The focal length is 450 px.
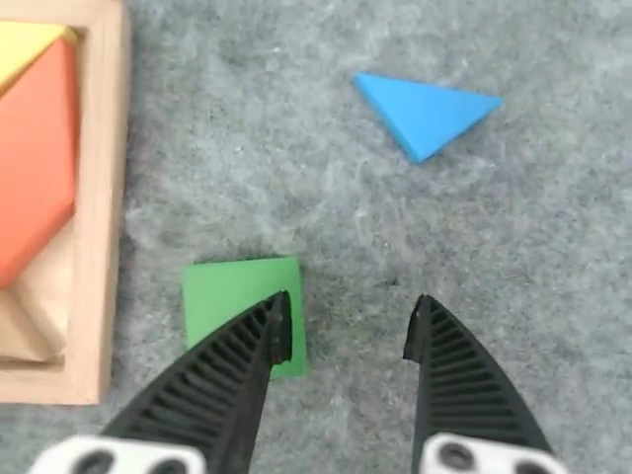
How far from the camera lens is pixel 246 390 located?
92mm

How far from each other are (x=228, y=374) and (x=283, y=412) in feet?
0.183

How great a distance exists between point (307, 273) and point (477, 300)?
0.058 m

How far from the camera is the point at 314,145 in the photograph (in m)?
0.149

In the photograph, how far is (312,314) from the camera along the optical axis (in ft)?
0.480

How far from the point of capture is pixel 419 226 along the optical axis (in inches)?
5.89

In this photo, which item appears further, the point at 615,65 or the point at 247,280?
the point at 615,65

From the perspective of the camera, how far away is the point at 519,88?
154mm

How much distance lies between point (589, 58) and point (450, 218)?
7.5 cm

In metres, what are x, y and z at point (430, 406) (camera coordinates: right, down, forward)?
(0.023, 0.034, 0.087)

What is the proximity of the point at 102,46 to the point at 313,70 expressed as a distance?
6.6 cm

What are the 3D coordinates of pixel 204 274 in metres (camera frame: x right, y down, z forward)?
(-0.032, 0.013, 0.135)

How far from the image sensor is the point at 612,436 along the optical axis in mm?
152

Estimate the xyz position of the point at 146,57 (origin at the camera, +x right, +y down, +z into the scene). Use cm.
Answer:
(-5.4, -5.7, 14.8)

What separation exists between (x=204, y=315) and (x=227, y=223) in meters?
0.031

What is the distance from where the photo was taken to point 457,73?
0.153 metres

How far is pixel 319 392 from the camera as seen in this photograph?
0.145 meters

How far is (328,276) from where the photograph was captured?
5.79 inches

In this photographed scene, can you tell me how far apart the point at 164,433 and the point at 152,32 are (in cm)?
12.6
